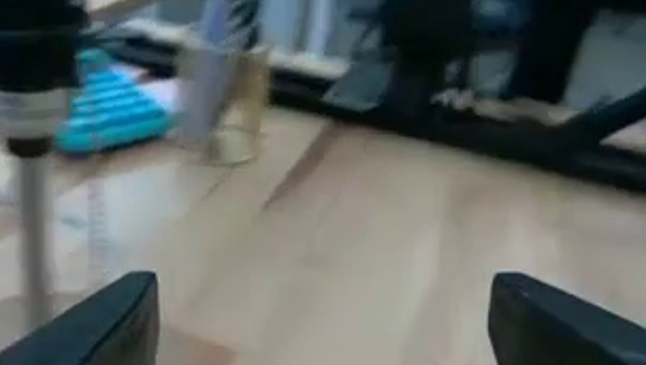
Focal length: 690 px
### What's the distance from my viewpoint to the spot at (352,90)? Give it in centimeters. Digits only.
73.4

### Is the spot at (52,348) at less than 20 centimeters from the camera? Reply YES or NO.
YES

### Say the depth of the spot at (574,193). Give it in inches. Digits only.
25.5

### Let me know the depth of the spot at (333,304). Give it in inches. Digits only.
17.8

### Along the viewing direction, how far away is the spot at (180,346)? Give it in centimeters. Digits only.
39.4

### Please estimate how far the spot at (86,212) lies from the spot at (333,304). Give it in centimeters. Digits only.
19.6

